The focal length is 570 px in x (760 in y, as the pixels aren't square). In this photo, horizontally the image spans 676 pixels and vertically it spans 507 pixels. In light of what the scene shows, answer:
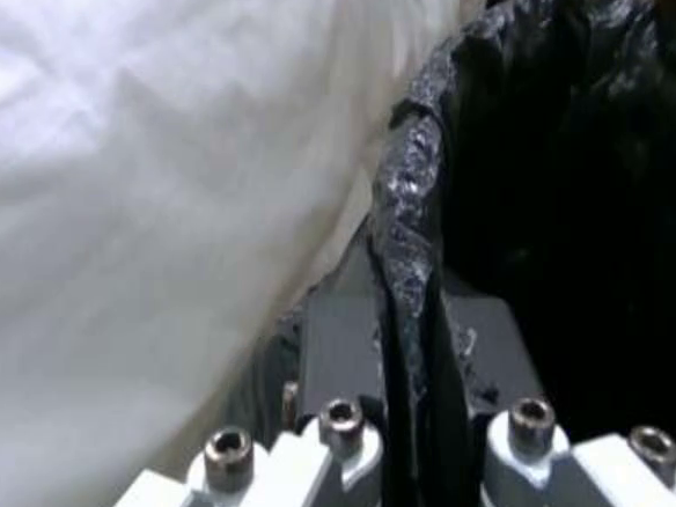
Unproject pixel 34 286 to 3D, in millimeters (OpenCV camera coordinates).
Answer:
(-141, 12, 263)

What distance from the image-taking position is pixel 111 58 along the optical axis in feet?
1.036

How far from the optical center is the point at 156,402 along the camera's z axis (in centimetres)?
32.1

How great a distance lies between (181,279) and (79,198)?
73 mm

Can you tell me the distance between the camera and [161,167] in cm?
33.2

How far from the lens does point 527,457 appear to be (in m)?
0.081

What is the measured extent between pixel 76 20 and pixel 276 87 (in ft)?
0.524

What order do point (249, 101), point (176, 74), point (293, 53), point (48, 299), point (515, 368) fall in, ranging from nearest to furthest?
point (515, 368) → point (48, 299) → point (176, 74) → point (249, 101) → point (293, 53)

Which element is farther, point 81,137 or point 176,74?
point 176,74

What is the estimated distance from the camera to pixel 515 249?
0.666 feet

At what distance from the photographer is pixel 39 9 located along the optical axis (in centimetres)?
29.3

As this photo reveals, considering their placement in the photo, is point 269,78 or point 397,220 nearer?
point 397,220

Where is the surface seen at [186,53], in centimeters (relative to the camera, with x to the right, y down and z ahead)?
(-9.6, -9.5, 36.4)

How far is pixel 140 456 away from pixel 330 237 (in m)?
0.245

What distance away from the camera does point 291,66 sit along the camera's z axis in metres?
0.459

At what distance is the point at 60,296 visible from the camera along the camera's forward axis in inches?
10.78

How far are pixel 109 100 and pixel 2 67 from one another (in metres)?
0.052

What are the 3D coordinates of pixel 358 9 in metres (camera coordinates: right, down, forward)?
(0.020, -0.181, 0.569)

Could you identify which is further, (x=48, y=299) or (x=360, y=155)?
(x=360, y=155)

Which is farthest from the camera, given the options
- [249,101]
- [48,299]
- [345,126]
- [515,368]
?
[345,126]

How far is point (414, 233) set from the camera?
0.121 metres

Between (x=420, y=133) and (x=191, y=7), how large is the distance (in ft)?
0.924

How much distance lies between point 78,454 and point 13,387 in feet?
0.134
